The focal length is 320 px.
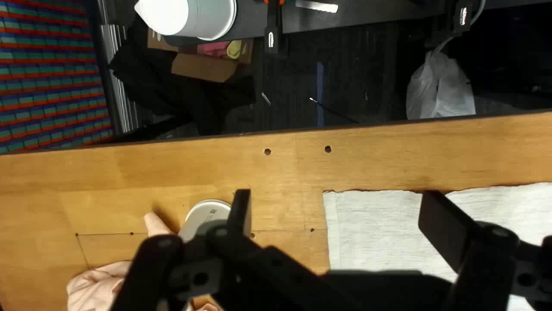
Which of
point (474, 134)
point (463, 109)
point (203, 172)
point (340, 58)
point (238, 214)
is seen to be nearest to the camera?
point (238, 214)

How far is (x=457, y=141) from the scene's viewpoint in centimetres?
38.3

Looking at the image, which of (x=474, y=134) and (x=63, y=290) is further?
(x=63, y=290)

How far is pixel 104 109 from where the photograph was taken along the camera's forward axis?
1.459 metres

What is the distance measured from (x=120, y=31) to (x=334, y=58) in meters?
0.966

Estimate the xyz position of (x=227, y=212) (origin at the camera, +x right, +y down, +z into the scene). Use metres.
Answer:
(-0.071, 0.078, 0.445)

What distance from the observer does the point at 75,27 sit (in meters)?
1.308

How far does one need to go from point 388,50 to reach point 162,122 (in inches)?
38.18

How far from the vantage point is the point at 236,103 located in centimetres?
139.6

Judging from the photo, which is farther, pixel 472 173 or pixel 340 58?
pixel 340 58

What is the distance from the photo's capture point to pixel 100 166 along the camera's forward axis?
487 millimetres

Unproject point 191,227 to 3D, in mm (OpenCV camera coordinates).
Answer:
(-113, 93, 419)

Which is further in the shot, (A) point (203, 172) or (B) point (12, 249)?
(B) point (12, 249)

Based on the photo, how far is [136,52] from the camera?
1.302 meters

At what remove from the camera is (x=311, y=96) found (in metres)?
1.385

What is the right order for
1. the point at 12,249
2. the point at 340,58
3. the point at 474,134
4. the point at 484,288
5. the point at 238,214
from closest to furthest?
the point at 484,288 → the point at 238,214 → the point at 474,134 → the point at 12,249 → the point at 340,58

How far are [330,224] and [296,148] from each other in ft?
0.392

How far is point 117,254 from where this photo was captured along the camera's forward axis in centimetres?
54.0

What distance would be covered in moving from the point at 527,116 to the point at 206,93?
1.175 m

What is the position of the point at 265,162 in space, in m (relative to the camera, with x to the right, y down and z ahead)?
(-0.016, 0.007, 0.434)

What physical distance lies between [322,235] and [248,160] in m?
0.151

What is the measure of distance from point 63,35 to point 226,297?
4.927 ft

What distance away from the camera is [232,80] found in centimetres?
140.3
